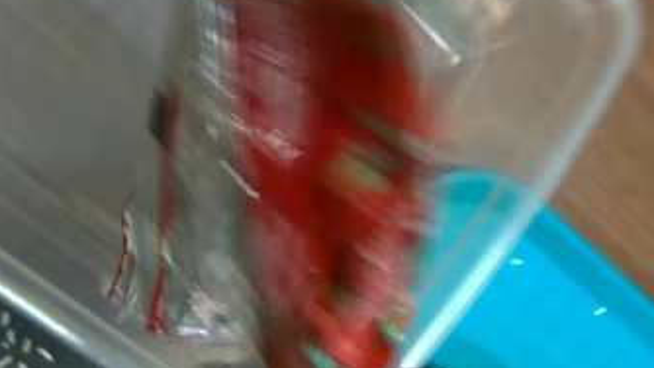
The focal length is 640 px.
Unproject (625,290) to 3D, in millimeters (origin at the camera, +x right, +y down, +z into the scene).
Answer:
(143, 51, 309)

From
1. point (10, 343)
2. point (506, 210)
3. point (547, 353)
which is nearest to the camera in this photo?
point (506, 210)

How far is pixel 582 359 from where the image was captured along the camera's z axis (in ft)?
1.050

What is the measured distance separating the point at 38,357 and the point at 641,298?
276 millimetres

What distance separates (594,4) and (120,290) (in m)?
0.209

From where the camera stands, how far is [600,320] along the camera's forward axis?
1.053 ft

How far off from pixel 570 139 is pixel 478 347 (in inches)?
5.63

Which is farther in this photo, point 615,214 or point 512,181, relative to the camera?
point 615,214

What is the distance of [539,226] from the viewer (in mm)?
302

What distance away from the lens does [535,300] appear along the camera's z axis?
12.31 inches

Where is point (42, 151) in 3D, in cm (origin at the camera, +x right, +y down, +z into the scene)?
(-11.6, -1.3, 25.6)

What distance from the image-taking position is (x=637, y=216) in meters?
0.328

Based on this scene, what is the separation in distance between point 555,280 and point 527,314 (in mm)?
21

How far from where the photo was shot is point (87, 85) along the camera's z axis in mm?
259

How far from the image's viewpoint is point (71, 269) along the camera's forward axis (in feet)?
0.860

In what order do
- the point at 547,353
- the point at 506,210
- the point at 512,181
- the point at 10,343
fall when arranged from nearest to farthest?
the point at 506,210
the point at 10,343
the point at 512,181
the point at 547,353

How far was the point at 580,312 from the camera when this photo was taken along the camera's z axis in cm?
31.8

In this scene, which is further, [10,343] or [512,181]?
[512,181]

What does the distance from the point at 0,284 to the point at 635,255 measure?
299 mm

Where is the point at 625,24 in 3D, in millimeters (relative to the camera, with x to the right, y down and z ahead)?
(92, -49, 197)

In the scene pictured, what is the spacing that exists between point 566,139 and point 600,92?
1.9cm

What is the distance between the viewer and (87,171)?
0.856ft
